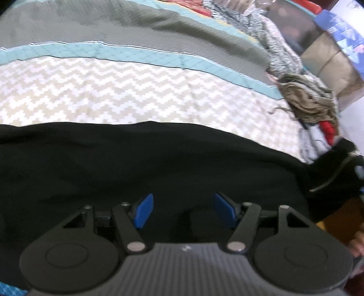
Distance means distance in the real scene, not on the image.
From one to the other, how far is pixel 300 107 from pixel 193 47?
42.8 cm

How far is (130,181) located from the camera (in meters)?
0.187

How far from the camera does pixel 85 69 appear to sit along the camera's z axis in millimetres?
266

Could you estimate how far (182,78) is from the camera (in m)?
0.360

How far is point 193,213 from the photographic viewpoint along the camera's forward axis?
0.195 metres

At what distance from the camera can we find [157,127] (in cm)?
23.2

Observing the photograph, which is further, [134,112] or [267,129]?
[267,129]

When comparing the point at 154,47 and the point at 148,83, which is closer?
the point at 148,83

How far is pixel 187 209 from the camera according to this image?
0.645ft

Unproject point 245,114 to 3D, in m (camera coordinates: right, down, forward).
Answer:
(0.145, -0.100, 0.381)

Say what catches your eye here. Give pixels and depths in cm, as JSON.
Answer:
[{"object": "olive crumpled garment", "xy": [307, 97], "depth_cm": 47.1}, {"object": "pants", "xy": [148, 159], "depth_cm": 20.4}]

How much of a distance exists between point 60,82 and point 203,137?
0.909ft

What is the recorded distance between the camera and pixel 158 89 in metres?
0.312

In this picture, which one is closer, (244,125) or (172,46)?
(244,125)

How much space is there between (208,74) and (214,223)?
366 millimetres

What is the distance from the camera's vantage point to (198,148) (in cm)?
23.8

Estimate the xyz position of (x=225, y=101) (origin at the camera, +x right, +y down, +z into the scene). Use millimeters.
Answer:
(92, -127, 371)

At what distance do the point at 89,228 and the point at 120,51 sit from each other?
0.418 metres
